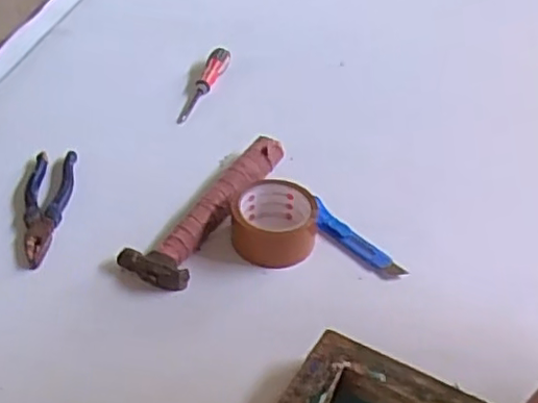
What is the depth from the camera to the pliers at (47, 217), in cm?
76.6
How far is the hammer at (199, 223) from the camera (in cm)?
75.1
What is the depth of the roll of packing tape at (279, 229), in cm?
70.5
